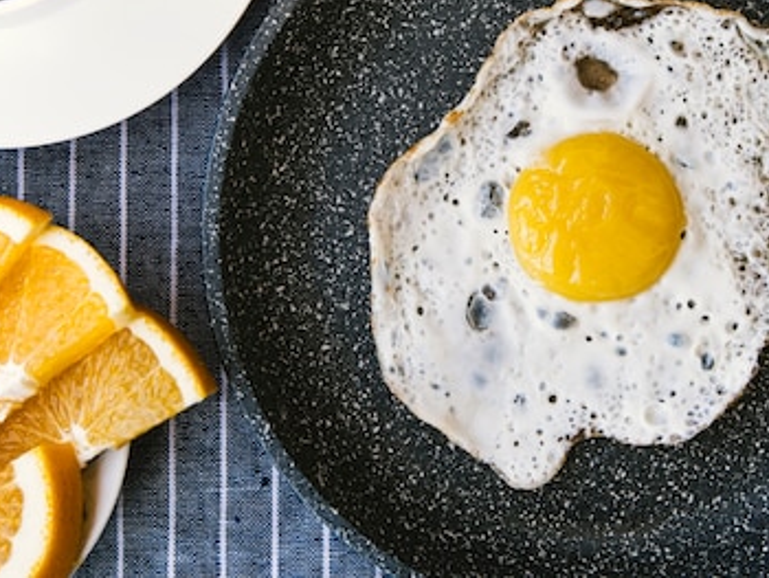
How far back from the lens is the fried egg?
Around 50.2cm.

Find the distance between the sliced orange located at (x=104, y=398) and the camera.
Around 50.3cm.

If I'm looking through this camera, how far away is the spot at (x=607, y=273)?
Around 50.5cm.

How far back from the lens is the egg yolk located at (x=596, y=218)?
Around 50.1cm.

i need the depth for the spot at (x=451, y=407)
Around 51.5cm.

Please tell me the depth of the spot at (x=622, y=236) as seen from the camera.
Around 50.3cm.

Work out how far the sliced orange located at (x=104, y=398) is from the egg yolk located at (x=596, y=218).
Around 12.3cm.

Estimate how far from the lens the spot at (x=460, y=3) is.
Around 52.2cm.

